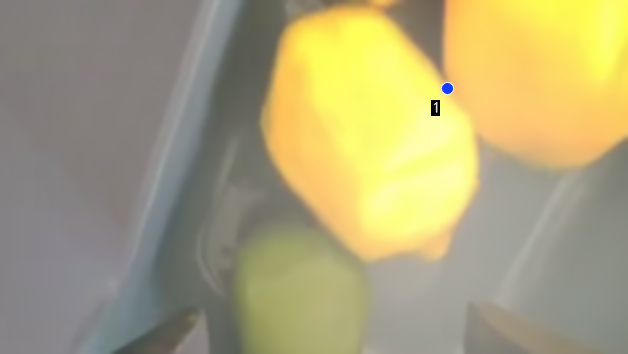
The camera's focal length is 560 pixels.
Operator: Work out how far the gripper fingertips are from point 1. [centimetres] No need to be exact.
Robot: approx. 8 centimetres
